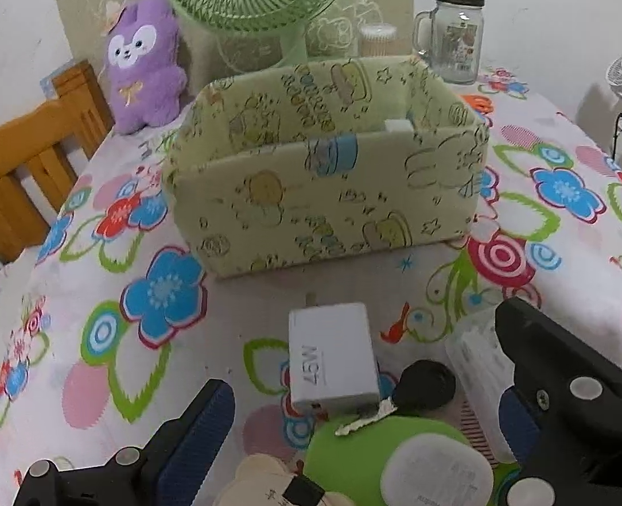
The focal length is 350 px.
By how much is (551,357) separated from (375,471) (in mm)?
122

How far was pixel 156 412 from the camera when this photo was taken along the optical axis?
0.199 meters

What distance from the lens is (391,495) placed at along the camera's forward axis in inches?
5.09

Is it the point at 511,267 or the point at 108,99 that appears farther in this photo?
the point at 108,99

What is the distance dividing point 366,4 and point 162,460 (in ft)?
2.074

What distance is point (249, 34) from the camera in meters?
0.356

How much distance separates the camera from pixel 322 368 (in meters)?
0.177

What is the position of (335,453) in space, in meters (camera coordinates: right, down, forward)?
(0.010, 0.103, 0.161)

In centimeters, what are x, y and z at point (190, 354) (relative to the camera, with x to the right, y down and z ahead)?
(-8.4, 6.7, 22.4)

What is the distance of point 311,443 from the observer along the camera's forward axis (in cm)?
16.8

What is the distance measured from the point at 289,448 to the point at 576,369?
0.527ft

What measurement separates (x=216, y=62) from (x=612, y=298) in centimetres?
63.1

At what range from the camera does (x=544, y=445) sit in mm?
46

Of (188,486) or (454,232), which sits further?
(454,232)

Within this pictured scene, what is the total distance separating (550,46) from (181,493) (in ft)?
2.763

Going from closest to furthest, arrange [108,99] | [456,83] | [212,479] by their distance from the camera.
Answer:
1. [212,479]
2. [456,83]
3. [108,99]

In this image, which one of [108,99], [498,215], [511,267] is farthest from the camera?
[108,99]

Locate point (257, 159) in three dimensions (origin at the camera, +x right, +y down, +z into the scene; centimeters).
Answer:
(-2.9, -5.0, 18.2)

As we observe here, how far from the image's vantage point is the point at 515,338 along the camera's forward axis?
85mm

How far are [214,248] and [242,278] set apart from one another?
39 mm

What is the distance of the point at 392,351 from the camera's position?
0.203m

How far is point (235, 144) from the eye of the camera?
12.98 inches

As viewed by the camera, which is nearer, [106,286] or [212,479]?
[212,479]
